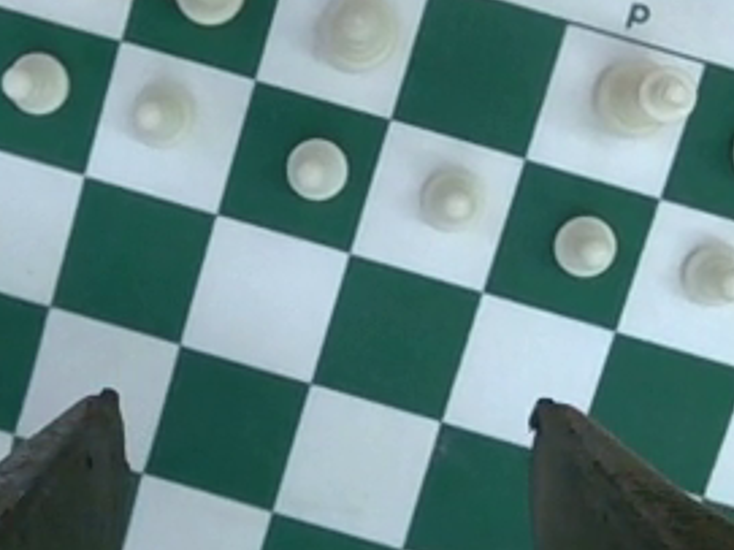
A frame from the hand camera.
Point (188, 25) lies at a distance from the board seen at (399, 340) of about 4.0 in.
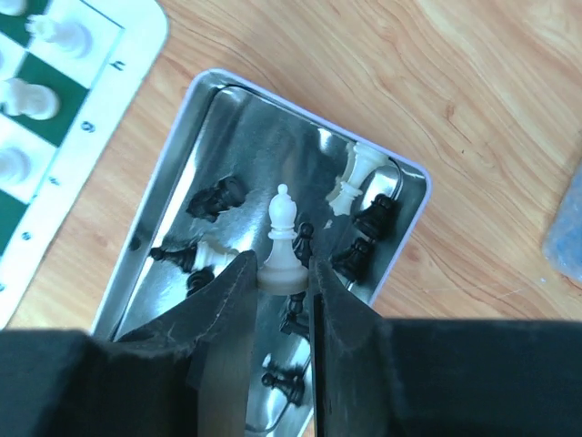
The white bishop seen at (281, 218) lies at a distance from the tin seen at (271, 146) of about 3.3 in.
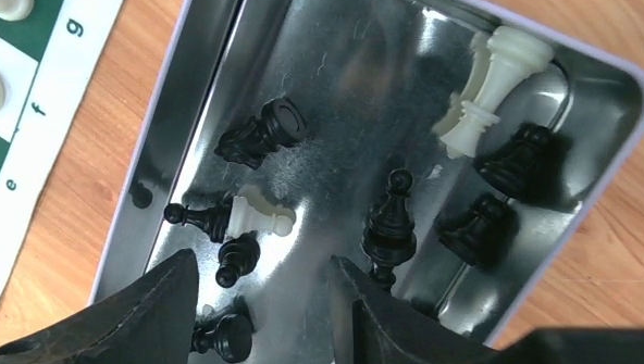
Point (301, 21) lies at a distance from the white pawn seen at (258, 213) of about 2.7 in.
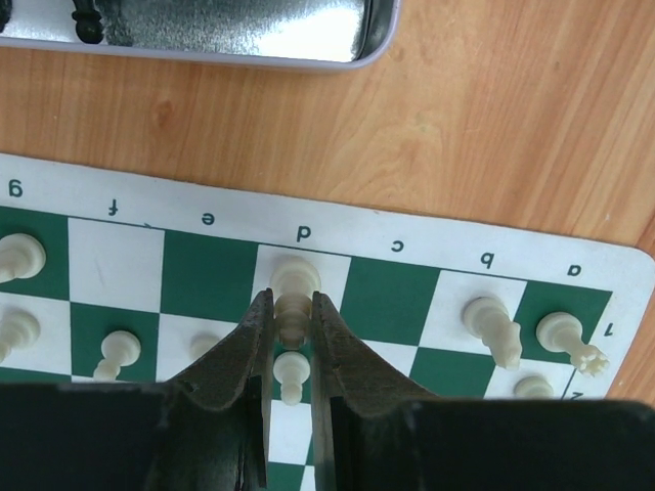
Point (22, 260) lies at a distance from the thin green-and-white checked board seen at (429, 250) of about 6.2 in.
